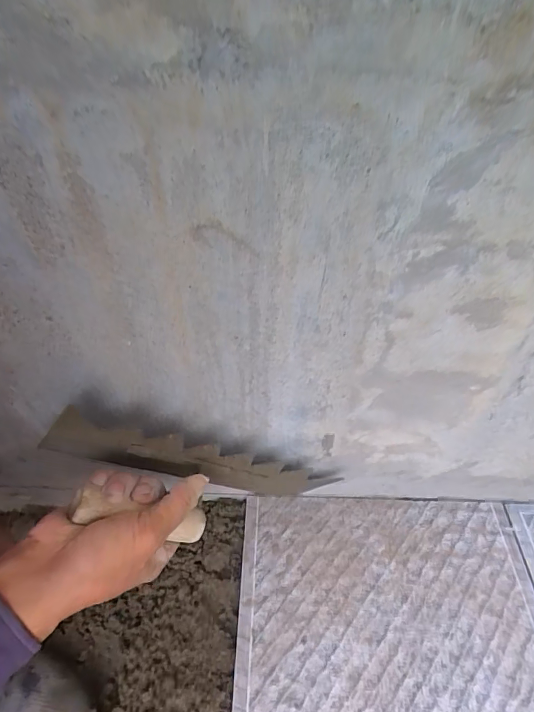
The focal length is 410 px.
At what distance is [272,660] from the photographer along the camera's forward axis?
37.8 cm

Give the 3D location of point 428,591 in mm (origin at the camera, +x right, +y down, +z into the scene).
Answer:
(165, 240, 415)

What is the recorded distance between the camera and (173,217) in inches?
9.18

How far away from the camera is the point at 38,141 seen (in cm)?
20.1

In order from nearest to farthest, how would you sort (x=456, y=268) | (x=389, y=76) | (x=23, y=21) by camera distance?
1. (x=23, y=21)
2. (x=389, y=76)
3. (x=456, y=268)

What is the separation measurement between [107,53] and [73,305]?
160mm

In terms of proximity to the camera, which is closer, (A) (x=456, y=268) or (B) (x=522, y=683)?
(A) (x=456, y=268)

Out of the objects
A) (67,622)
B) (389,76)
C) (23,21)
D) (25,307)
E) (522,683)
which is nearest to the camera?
(23,21)

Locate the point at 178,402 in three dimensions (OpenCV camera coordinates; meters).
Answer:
(-0.079, 0.041, 0.364)

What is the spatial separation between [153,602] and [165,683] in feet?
0.234

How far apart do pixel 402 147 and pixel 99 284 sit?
0.200 metres

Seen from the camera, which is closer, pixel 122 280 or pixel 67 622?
pixel 122 280

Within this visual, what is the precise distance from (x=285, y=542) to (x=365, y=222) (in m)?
0.354

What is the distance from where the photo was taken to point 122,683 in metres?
0.396

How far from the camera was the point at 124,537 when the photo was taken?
288 mm

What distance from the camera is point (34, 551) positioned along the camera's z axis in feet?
0.914

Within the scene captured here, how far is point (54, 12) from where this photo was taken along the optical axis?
0.538 feet

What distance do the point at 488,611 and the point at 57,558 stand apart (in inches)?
15.77

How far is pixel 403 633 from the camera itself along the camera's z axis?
15.41 inches

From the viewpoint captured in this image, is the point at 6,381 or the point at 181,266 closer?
the point at 181,266

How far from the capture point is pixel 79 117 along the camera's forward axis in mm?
194

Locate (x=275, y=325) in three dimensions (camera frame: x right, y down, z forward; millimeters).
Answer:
(6, -22, 295)

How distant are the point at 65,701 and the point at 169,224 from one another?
462mm
